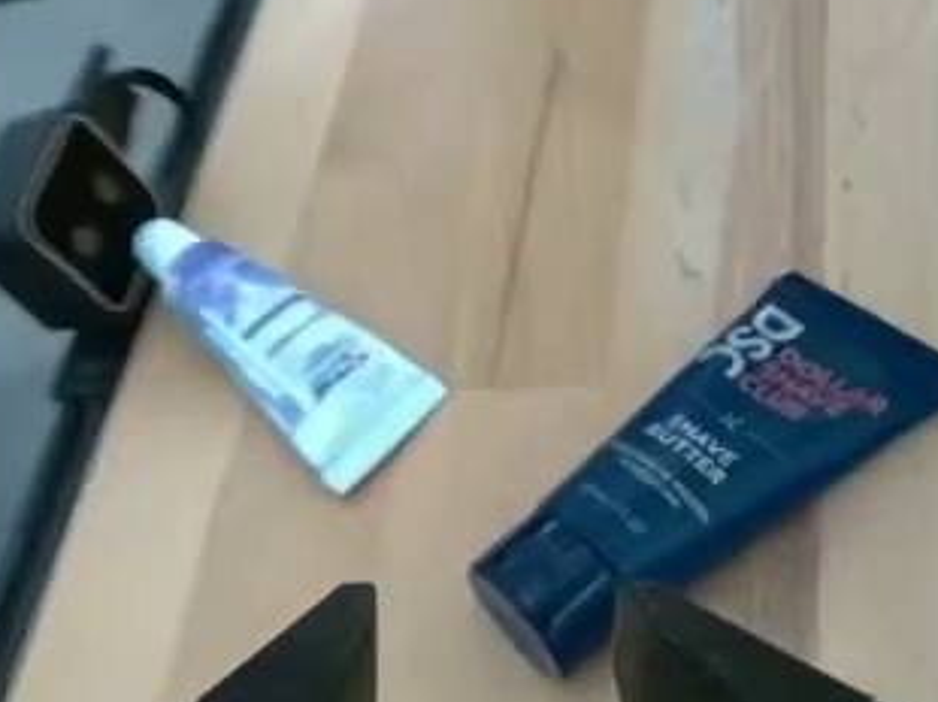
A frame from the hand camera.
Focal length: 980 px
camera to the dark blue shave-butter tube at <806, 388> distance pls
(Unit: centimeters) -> 19.5
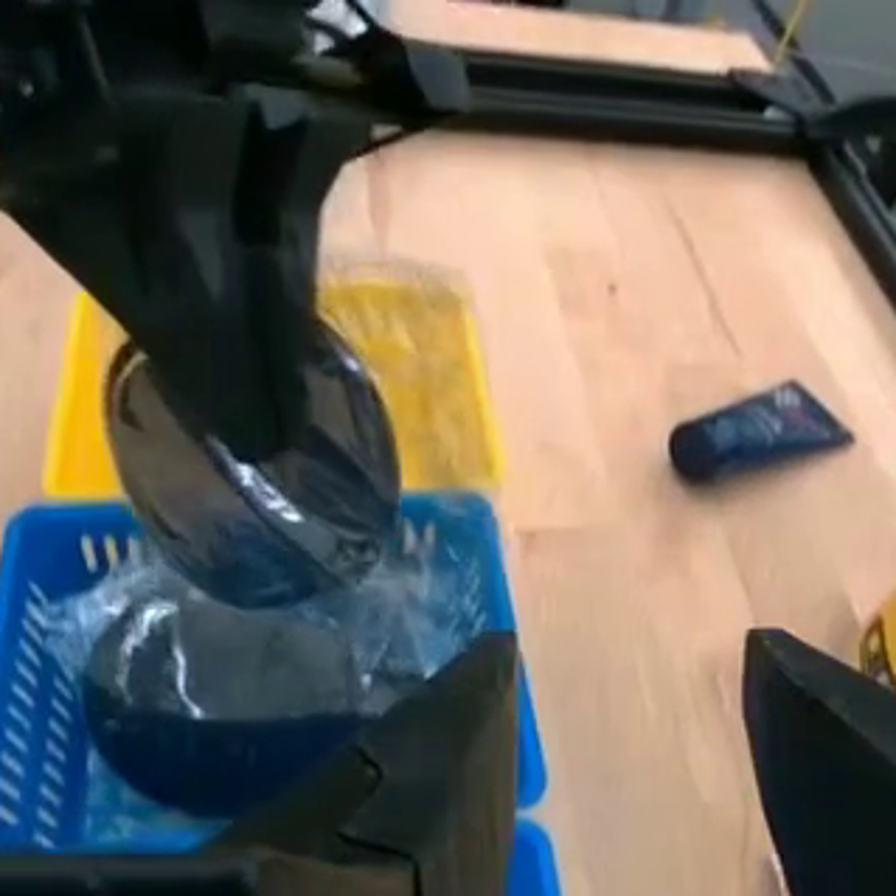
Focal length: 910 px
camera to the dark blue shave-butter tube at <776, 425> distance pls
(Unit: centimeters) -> 43.4
